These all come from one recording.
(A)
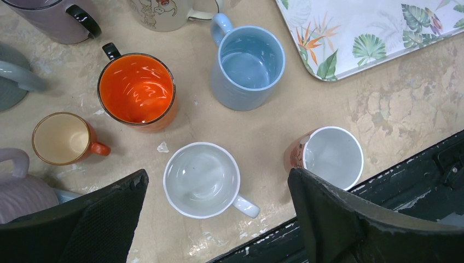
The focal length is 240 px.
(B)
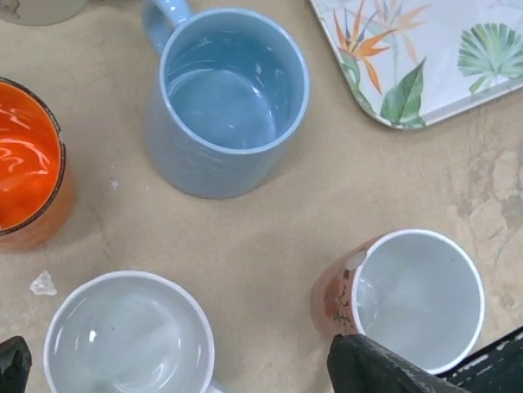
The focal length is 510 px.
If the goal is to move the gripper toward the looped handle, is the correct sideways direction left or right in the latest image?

Left.

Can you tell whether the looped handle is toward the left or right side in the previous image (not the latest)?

Left.

